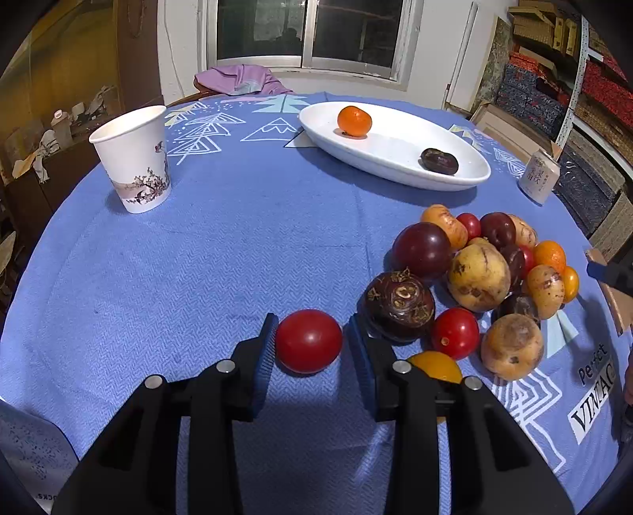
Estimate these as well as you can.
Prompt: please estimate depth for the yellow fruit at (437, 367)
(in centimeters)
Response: 9.1

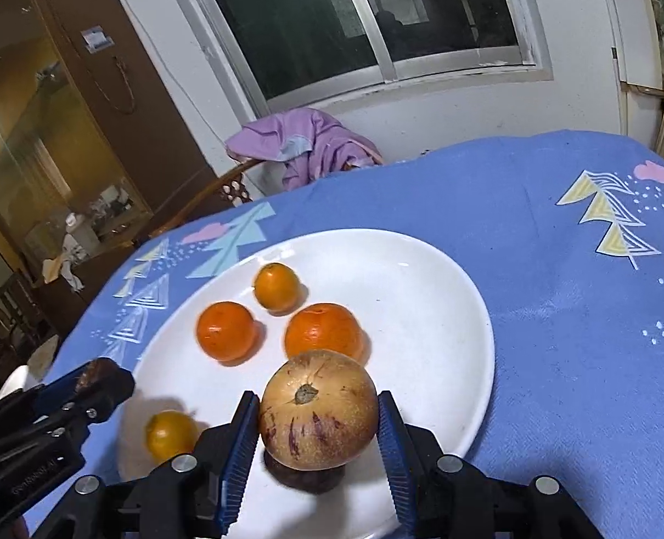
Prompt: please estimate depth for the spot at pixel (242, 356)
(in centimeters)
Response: 24.6

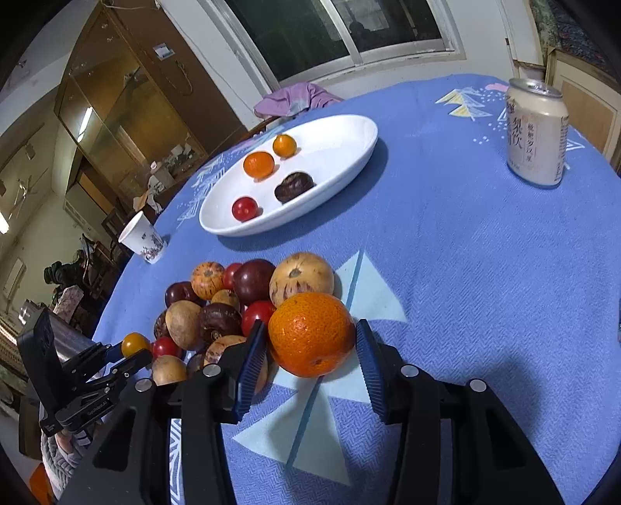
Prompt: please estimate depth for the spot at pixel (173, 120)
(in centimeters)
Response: 92.0

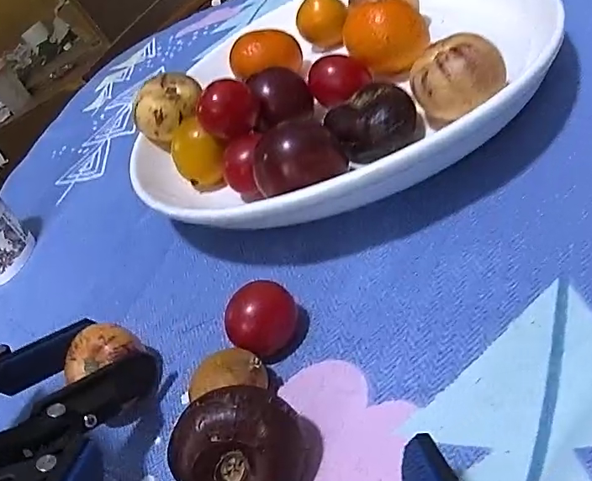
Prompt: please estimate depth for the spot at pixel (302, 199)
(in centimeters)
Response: 18.6

